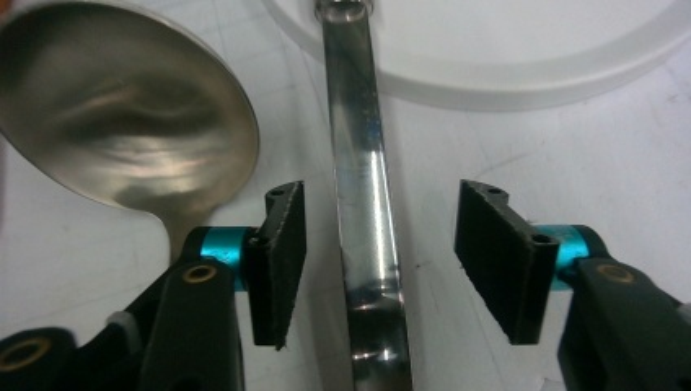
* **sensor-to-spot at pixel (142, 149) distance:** 10.6 centimeters
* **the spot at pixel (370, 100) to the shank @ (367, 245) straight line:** 4.7 centimeters
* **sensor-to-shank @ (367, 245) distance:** 10.3 centimeters
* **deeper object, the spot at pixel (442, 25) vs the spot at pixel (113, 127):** the spot at pixel (442, 25)
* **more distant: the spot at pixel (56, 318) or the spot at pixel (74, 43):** the spot at pixel (56, 318)
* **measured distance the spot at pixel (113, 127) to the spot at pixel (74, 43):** 2.4 centimeters
